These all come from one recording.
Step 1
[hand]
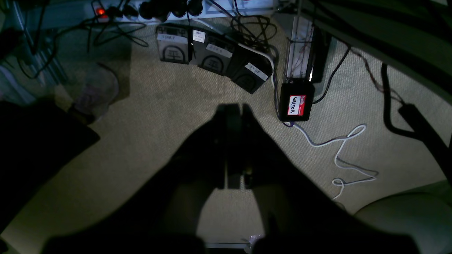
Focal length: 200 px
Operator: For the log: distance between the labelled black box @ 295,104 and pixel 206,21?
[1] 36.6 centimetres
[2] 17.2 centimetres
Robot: 1
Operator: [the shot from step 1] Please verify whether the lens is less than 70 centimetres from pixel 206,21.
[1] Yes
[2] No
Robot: 1
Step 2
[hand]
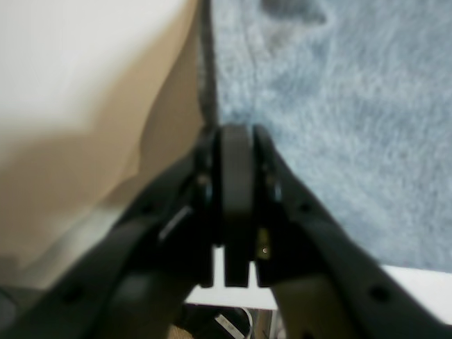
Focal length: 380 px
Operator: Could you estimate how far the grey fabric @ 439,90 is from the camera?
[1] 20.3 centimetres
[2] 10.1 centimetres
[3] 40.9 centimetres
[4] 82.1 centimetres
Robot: 1
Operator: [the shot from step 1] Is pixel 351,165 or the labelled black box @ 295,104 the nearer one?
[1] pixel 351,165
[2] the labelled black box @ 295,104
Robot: 2
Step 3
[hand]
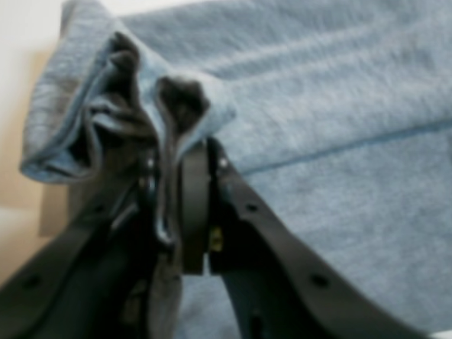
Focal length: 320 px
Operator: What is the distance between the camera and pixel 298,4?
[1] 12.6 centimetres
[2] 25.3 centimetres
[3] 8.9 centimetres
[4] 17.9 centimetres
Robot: 4
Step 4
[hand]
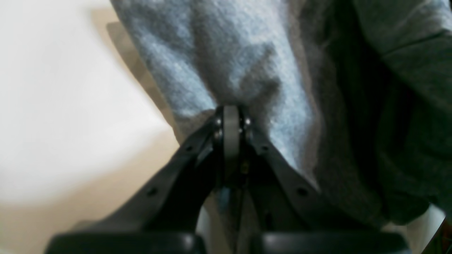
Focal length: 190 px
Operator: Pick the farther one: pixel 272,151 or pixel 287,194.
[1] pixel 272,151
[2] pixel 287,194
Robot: 1
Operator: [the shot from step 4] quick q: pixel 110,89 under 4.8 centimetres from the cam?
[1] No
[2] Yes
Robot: 1
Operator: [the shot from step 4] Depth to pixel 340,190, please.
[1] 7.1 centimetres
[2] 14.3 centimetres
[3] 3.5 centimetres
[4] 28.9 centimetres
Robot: 2
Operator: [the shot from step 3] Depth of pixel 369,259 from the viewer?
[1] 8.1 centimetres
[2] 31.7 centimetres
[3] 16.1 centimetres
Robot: 3
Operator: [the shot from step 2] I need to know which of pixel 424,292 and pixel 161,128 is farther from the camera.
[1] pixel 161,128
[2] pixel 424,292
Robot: 2
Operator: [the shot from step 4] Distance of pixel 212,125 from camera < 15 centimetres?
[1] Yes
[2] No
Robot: 1
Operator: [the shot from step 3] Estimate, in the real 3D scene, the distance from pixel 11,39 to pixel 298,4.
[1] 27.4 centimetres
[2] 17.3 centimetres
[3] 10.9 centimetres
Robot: 2
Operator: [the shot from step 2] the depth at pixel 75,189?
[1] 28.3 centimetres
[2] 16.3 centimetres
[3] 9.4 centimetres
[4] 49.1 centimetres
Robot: 2
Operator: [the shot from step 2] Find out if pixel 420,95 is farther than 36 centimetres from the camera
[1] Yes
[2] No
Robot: 2
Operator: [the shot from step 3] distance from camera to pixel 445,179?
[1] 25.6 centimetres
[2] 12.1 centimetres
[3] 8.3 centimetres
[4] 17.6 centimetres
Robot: 4
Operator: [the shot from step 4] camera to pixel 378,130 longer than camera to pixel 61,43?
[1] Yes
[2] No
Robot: 1
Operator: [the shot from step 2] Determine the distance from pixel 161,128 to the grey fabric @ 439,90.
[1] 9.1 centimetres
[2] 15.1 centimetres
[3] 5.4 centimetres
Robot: 2
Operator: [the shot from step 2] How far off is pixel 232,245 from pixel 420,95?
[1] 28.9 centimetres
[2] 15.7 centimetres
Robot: 2
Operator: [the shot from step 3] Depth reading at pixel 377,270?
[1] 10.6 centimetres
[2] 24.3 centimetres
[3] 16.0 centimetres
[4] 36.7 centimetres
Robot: 3
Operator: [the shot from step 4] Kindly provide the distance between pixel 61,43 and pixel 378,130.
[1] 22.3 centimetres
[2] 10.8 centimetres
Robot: 1
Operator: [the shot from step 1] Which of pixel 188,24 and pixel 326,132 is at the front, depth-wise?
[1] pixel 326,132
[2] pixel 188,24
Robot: 2
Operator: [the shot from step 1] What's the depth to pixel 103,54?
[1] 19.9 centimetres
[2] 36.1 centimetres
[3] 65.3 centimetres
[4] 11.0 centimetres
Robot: 3
